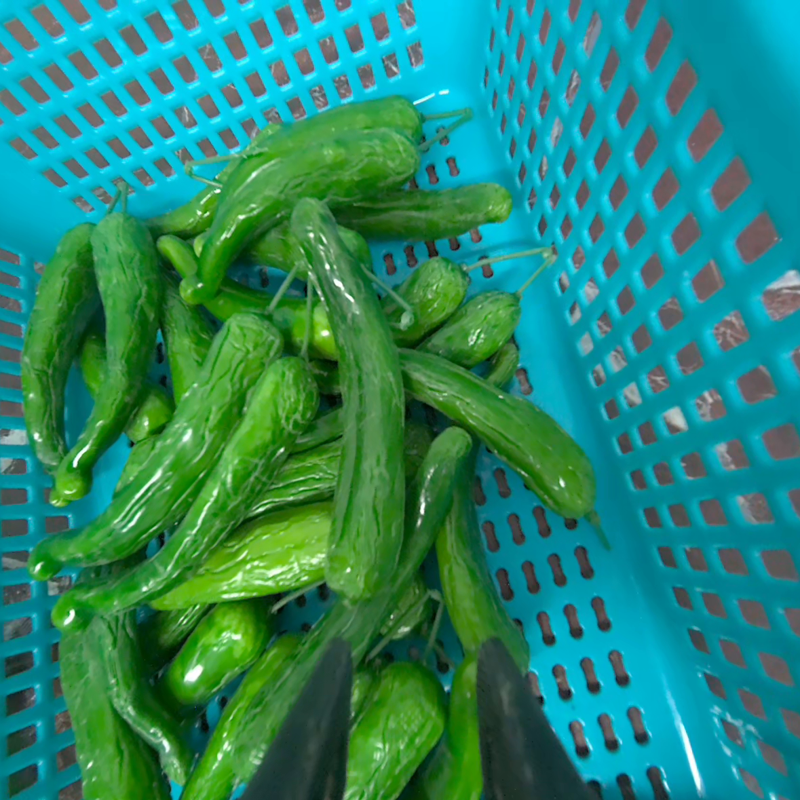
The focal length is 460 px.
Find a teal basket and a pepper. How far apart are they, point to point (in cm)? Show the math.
Teal basket: pixel (795, 332), depth ≈ 8.2 cm
Pepper: pixel (66, 303), depth ≈ 19.2 cm
Offset in the image plane ≈ 21.5 cm
Depth offset = 19.2 − 8.2 = 11.0 cm
Distance = √(offset in the image plane² + depth offset²) = √(21.5² + 11.0²) = 24.2 cm
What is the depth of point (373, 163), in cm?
17.4
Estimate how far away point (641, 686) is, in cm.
16.0
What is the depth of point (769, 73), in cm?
7.4
